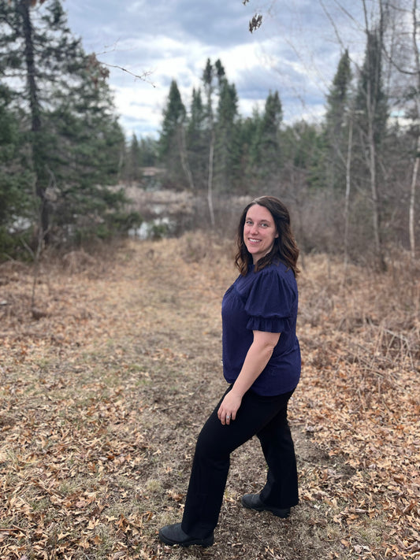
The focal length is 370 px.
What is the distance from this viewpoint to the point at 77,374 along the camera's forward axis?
468 centimetres

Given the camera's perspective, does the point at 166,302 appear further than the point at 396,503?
Yes

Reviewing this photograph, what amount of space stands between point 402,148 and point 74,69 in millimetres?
9959

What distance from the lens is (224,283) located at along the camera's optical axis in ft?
33.6

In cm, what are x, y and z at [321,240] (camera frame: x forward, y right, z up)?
(1360, 409, 144)

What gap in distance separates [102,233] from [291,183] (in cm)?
643

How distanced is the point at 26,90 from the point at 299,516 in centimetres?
1227

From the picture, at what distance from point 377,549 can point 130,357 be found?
382 cm

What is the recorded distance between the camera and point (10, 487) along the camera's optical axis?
107 inches

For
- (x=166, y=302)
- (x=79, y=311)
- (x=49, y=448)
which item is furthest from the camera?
(x=166, y=302)

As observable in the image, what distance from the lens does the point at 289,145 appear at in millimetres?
13500

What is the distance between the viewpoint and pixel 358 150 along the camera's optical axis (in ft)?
42.6

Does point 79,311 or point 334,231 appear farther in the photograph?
point 334,231

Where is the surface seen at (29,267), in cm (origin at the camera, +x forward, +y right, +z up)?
(980, -476, 33)

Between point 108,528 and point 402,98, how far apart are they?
29.9 ft

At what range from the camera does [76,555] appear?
2301 mm

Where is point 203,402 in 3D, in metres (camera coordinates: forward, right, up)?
(4.32, -0.07, -1.43)

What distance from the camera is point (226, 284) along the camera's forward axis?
1014 cm

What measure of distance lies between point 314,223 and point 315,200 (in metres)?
1.55

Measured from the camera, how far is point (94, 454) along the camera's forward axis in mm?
3244

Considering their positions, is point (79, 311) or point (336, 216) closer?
point (79, 311)

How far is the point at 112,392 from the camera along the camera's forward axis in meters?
4.33

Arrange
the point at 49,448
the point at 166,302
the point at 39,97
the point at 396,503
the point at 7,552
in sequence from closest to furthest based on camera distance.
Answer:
1. the point at 7,552
2. the point at 396,503
3. the point at 49,448
4. the point at 166,302
5. the point at 39,97
